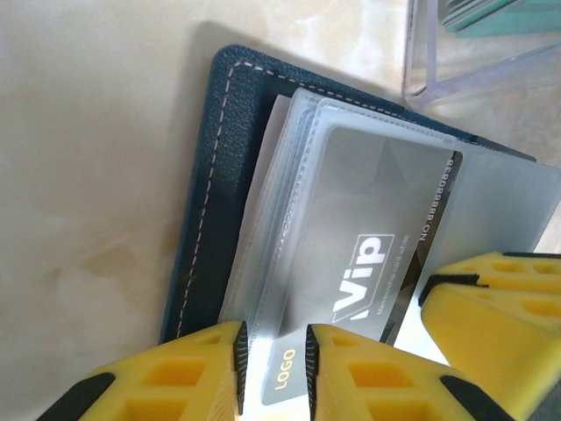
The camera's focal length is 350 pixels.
Find the distance between pixel 181,139 and the camera. In centimeters, please. Roughly is fine. Leave out the unit. -> 7
From the camera, how far is the card holder at 201,175? In centimeters, please. Roughly is fine. Leave out the unit. -> 7
How far does pixel 69,303 sit from pixel 254,67? In centimeters, please. Roughly is fine. Leave out the unit. -> 6
So how far away from us is pixel 151,128 in this picture? In centimeters, please. Roughly is fine. Leave out the unit. -> 7
Estimate the distance between the camera and pixel 411,309. In centimeters, please. Roughly is fine. Leave out the unit. -> 12
depth of pixel 254,67
In centimeters, please. Roughly is fine. Leave out the unit. -> 7
Tell me the distance from the viewpoint to pixel 289,260. In centimeters, please. Roughly is fine. Leave out the unit. -> 8
